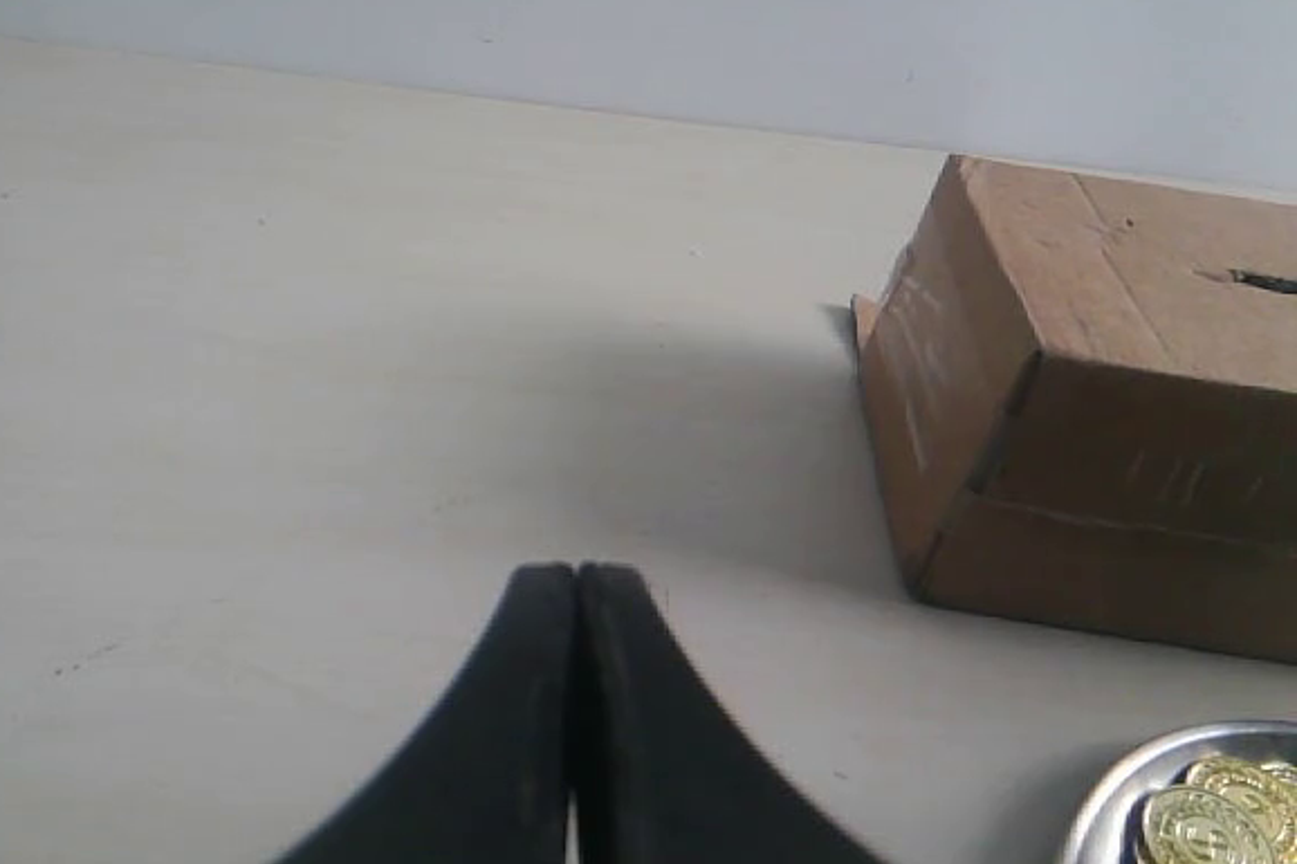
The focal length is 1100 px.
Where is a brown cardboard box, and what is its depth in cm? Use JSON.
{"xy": [1080, 346], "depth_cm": 31.2}
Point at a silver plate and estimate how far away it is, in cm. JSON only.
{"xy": [1096, 860], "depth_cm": 28.8}
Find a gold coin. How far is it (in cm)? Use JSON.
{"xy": [1210, 849], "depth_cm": 29.3}
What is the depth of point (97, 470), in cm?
37.4
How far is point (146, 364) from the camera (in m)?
0.42
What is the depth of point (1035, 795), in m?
0.32
